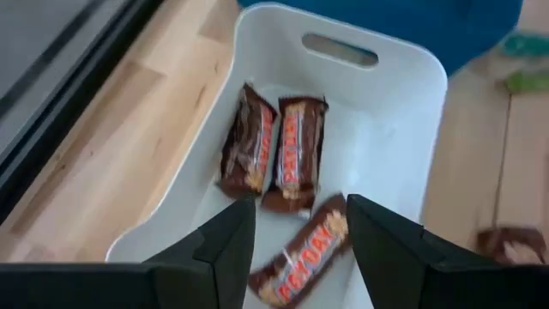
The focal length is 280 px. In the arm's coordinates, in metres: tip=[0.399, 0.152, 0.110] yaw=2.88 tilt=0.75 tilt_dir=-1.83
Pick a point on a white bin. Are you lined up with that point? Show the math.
White bin: at (383, 97)
Where the gripper would land, going straight down: (292, 236)
Error right in the image ≈ 0.073 m
Error up in the image ≈ 0.102 m
Image right, in the arm's axes = (cos(yaw), sin(yaw)) = (cos(2.88), sin(2.88)) = (-0.966, 0.259)
Image up, in the arm's axes = (-sin(yaw), cos(yaw)) = (-0.259, -0.966)
Move = error right * image right + error up * image up = 0.073 * (-0.966, 0.259) + 0.102 * (-0.259, -0.966) = (-0.097, -0.080) m
Goal = tip + move = (0.399, 0.152) + (-0.097, -0.080) = (0.302, 0.072) m
Length of the move = sqrt((-0.097)^2 + (-0.080)^2) = 0.126 m
Lined up (within 0.02 m)? 0.126 >= 0.02, so no
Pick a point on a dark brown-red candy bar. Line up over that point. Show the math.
Dark brown-red candy bar: at (283, 282)
Where the gripper would land, going straight down: (292, 236)
Error right in the image ≈ -0.007 m
Error up in the image ≈ -0.030 m
Image right, in the arm's axes = (cos(yaw), sin(yaw)) = (cos(2.88), sin(2.88)) = (-0.966, 0.259)
Image up, in the arm's axes = (-sin(yaw), cos(yaw)) = (-0.259, -0.966)
Move = error right * image right + error up * image up = -0.007 * (-0.966, 0.259) + (-0.030) * (-0.259, -0.966) = (0.015, 0.027) m
Goal = tip + move = (0.399, 0.152) + (0.015, 0.027) = (0.414, 0.179) m
Length of the move = sqrt(0.015^2 + 0.027^2) = 0.031 m
Already lined up (within 0.02 m)? 0.031 >= 0.02, so no
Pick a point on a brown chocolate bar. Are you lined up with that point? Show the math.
Brown chocolate bar: at (288, 197)
Where the gripper would land, going straight down: (292, 236)
Error right in the image ≈ -0.003 m
Error up in the image ≈ 0.026 m
Image right, in the arm's axes = (cos(yaw), sin(yaw)) = (cos(2.88), sin(2.88)) = (-0.966, 0.259)
Image up, in the arm's axes = (-sin(yaw), cos(yaw)) = (-0.259, -0.966)
Move = error right * image right + error up * image up = -0.003 * (-0.966, 0.259) + 0.026 * (-0.259, -0.966) = (-0.004, -0.026) m
Goal = tip + move = (0.399, 0.152) + (-0.004, -0.026) = (0.395, 0.126) m
Length of the move = sqrt((-0.004)^2 + (-0.026)^2) = 0.026 m
Lined up (within 0.02 m)? 0.026 >= 0.02, so no
